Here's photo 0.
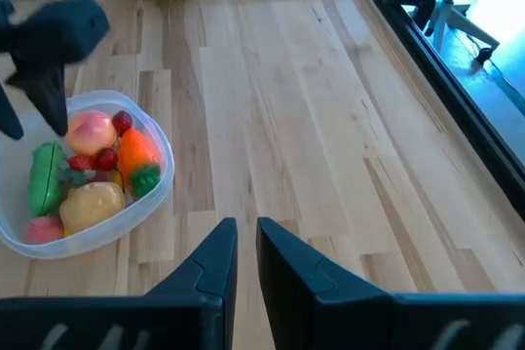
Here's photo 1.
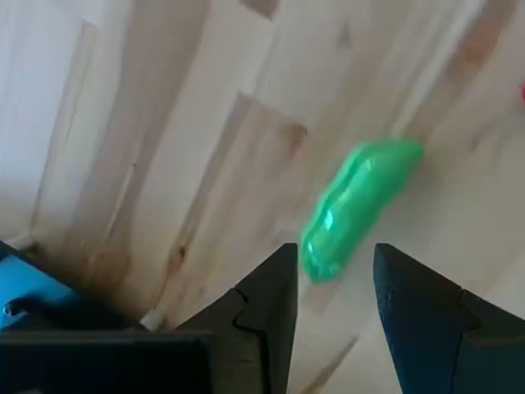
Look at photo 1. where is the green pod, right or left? Right.
